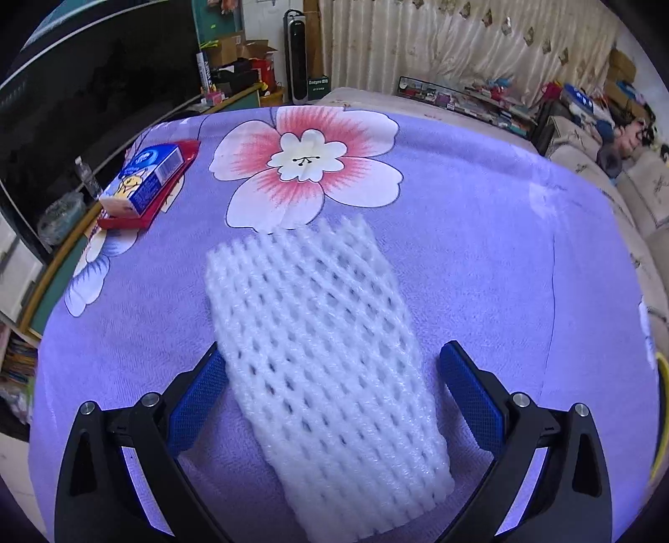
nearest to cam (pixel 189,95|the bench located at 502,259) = bench located at 502,259
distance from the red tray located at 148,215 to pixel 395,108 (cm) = 197
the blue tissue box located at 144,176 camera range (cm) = 15
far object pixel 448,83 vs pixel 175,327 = pixel 448,83
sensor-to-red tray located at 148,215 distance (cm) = 16
